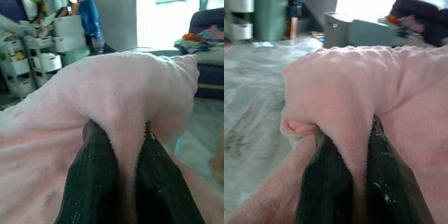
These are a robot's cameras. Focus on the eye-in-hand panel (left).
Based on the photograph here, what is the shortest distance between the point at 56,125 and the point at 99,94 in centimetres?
4.2

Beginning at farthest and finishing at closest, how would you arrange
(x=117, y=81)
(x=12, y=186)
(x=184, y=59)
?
(x=184, y=59)
(x=12, y=186)
(x=117, y=81)

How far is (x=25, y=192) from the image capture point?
0.096 metres

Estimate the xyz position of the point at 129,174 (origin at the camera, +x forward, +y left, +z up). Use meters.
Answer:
(0.065, -0.006, -0.021)

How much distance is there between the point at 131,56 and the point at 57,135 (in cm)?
6.0

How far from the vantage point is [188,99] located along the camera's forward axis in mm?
129

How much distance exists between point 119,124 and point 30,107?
0.077 m

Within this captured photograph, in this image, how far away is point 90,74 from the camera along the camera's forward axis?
9.0 cm

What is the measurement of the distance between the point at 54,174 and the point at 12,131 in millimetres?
49

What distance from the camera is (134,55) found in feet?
0.317

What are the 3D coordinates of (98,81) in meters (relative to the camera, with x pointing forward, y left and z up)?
(0.084, 0.006, 0.014)

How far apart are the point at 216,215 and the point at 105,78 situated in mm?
70

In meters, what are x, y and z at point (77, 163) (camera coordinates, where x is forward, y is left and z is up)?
(0.063, 0.011, -0.017)

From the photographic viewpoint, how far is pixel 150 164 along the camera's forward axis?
0.062 meters

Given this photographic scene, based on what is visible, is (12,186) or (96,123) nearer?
(96,123)

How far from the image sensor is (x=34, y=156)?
0.110m

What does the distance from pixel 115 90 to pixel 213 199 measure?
0.200 feet

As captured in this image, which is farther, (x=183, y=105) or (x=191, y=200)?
(x=183, y=105)

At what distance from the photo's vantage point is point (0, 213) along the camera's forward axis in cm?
9.3

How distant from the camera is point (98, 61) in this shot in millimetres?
94

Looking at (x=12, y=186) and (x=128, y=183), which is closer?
(x=128, y=183)

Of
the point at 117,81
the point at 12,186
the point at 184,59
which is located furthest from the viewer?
the point at 184,59

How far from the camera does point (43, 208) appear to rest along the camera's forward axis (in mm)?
87
